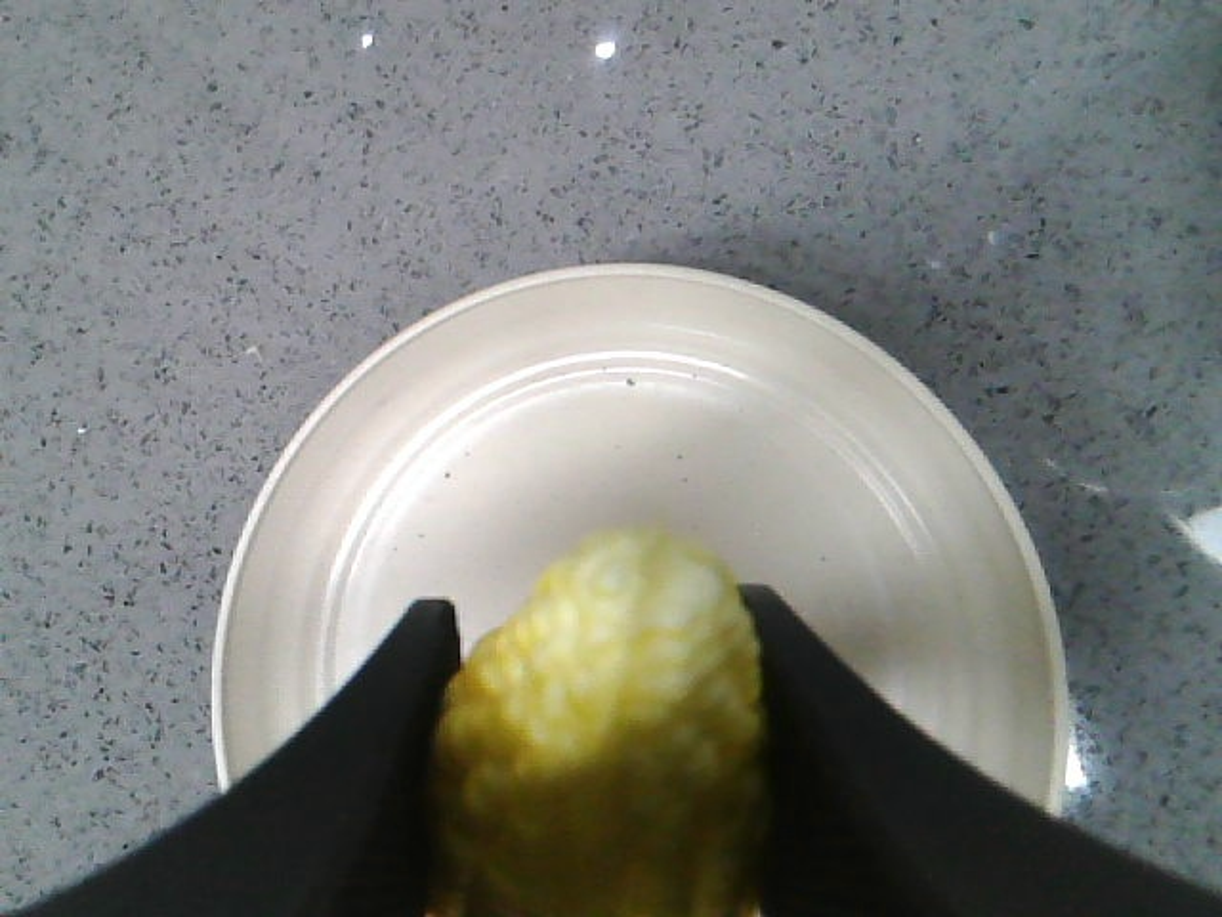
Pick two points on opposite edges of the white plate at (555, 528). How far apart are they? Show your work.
Real span ≈ 17.9 cm
Edge pixels: (248, 520), (1030, 541)
Apparent span = √((1030 - 248)² + (541 - 520)²) = 782 px
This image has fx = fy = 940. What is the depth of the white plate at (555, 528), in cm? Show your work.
Distance from the camera = focal length · real span / apparent span = 940 · 17.9 / 782 = 21.5 cm
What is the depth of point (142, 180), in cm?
28.7
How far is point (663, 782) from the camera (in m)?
0.094
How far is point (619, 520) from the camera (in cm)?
23.2
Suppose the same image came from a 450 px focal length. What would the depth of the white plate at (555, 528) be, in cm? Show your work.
Distance from the camera = focal length · real span / apparent span = 450 · 17.9 / 782 = 10.3 cm
